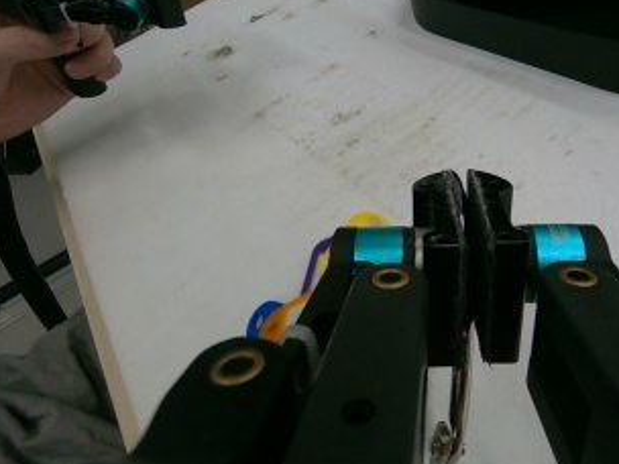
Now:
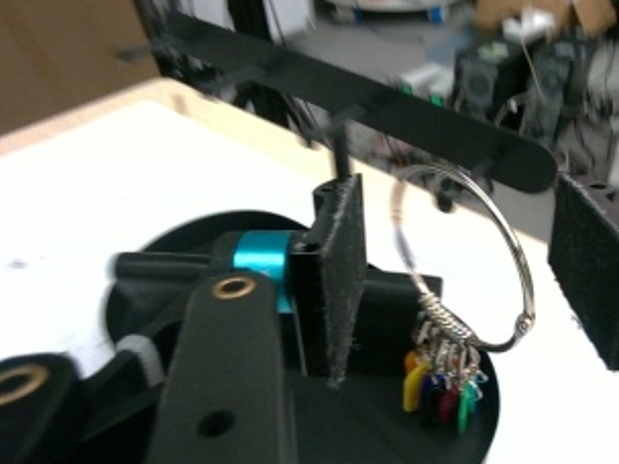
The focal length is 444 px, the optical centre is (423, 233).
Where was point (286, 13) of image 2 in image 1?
out of view
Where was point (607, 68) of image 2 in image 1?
out of view
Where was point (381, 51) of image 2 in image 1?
out of view
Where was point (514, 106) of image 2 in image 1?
out of view
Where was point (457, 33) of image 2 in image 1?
out of view
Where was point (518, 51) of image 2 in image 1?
out of view
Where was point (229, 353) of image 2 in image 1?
on the gripper
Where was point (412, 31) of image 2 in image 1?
out of view
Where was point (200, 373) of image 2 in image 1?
on the gripper
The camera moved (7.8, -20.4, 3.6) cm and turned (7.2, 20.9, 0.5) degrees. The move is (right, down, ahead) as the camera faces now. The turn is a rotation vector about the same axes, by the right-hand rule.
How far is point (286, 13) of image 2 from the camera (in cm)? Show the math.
Match in image 1: out of view, so can't triangulate
Depth ~ 218.0 cm
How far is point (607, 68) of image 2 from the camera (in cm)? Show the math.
Match in image 1: out of view, so can't triangulate
Depth ~ 212.5 cm
